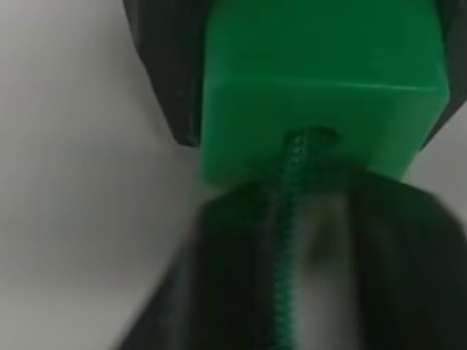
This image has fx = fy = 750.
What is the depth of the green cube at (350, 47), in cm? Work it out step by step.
True span ≈ 2.7 cm
Opposite edges: (207, 40), (444, 53)
Span in pixels = √((444 - 207)² + (53 - 40)²) = 237 px
Distance from the camera = focal length · true span / span in pixels = 750 · 2.7 / 237 = 8.5 cm
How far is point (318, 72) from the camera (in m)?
0.082
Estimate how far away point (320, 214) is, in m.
0.094
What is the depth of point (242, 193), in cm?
9.3
